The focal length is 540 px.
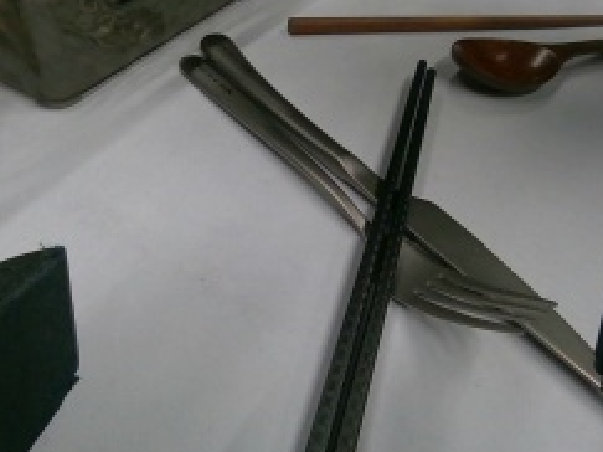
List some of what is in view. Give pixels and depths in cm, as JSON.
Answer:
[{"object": "fork", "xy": [457, 294], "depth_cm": 17.5}, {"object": "brown spoon", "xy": [519, 55], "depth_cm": 26.7}]

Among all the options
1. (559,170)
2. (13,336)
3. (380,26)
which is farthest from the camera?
(380,26)

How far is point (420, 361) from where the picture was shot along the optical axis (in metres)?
0.163

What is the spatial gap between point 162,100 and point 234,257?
9.2 cm

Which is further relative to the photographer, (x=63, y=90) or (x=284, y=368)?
(x=63, y=90)

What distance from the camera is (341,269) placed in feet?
0.602

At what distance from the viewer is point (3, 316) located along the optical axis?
64 millimetres

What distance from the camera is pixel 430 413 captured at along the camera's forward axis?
0.152m

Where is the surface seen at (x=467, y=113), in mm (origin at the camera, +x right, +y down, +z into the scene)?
(78, -53, 256)

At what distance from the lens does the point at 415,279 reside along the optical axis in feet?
0.588

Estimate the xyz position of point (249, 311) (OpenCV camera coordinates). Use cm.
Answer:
(-1.6, 2.7, 16.8)

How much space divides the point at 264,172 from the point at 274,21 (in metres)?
0.124

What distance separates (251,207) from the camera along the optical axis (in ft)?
0.649

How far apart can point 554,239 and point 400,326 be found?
0.078 meters

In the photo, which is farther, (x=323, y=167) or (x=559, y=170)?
(x=559, y=170)

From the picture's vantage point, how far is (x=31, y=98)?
0.224 m

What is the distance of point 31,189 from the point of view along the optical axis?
0.190 m

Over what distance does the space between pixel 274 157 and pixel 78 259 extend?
0.085 metres
